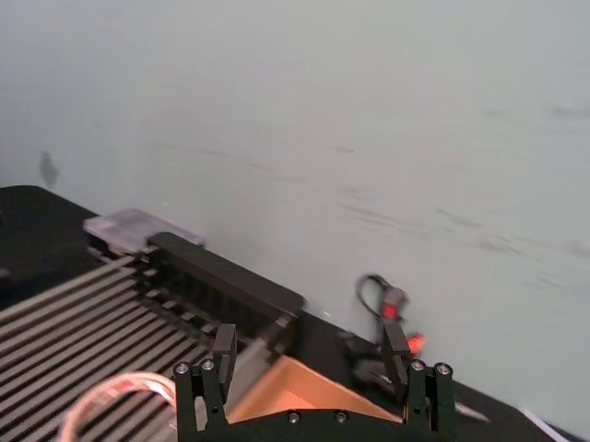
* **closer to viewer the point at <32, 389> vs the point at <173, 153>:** The point at <32, 389>.
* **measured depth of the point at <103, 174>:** 0.63 m.
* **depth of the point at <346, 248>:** 0.41 m.
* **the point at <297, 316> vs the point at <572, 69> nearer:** The point at <572, 69>.
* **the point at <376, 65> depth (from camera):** 0.33 m.
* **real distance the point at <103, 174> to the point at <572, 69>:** 0.65 m.
